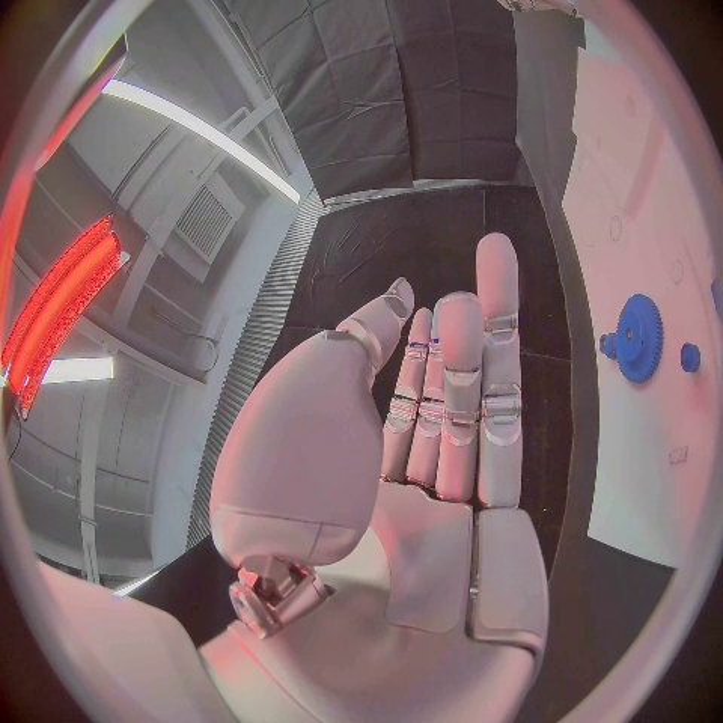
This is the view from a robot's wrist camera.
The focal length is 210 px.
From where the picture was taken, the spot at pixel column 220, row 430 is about 43.0 inches away.
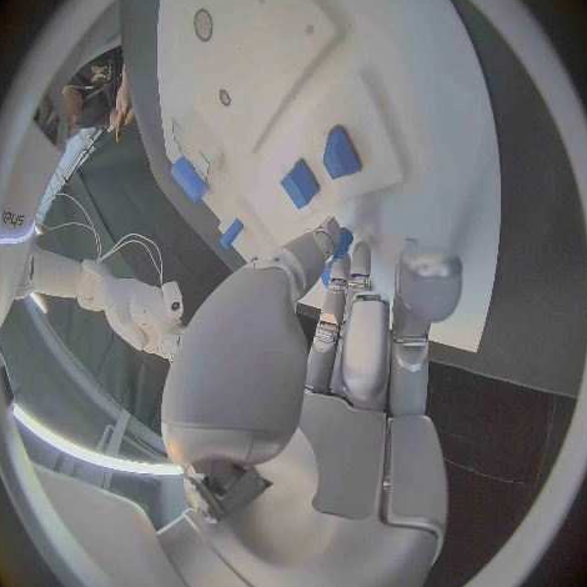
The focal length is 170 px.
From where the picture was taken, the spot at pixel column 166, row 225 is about 37.5 inches away.
